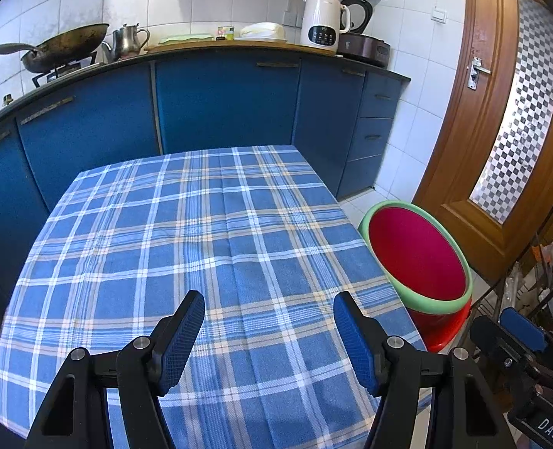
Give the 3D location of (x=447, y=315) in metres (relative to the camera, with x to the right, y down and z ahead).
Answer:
(0.329, 0.171, 0.344)

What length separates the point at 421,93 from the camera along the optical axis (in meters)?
0.974

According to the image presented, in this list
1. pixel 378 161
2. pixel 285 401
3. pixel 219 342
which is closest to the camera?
pixel 285 401

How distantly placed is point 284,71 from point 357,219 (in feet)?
2.859

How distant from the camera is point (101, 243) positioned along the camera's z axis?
0.912 ft

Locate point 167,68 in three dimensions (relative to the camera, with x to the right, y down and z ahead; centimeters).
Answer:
(-26.5, -39.0, 45.0)

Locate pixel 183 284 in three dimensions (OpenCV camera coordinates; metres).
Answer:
(-0.107, 0.068, 0.251)

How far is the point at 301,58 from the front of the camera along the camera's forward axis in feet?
2.103

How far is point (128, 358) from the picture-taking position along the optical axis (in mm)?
59

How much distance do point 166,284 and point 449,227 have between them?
139.4cm

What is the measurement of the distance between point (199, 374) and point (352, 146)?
3.774 feet

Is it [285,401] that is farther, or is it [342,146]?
[342,146]

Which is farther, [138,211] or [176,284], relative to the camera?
[138,211]

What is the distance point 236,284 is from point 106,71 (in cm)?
55.7

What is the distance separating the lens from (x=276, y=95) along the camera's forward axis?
687 millimetres

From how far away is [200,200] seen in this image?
14.40 inches

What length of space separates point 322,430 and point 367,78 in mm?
1157

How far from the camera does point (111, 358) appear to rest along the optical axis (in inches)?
2.43

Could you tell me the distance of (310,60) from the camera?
66.5cm

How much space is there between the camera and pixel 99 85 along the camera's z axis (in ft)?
1.208

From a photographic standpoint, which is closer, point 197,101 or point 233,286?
point 233,286

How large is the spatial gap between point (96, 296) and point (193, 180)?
0.855 ft

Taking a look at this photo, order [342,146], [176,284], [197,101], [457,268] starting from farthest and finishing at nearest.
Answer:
[342,146] > [197,101] > [457,268] > [176,284]
